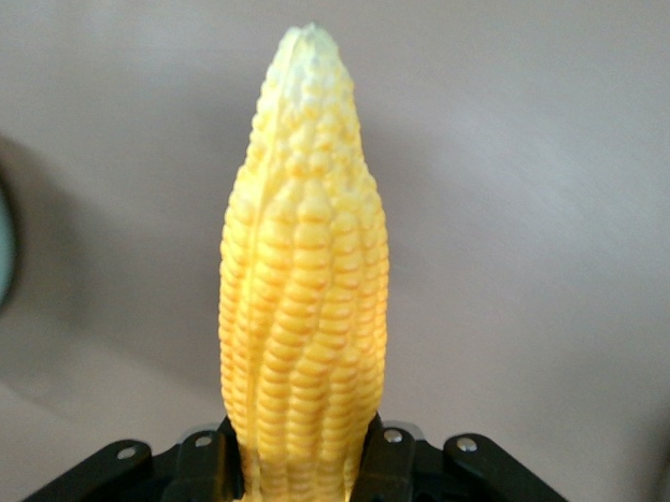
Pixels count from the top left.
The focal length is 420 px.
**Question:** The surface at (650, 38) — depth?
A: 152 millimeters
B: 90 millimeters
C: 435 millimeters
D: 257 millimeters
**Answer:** D

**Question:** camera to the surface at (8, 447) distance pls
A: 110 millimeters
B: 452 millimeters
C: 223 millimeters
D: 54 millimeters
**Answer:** B

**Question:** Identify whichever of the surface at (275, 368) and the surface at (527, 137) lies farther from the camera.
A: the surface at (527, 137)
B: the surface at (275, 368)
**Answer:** A

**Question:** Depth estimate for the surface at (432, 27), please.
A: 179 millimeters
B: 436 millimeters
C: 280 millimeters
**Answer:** C

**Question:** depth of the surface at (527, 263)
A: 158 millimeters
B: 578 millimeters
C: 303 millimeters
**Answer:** C

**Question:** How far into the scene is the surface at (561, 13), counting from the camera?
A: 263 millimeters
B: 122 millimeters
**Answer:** A

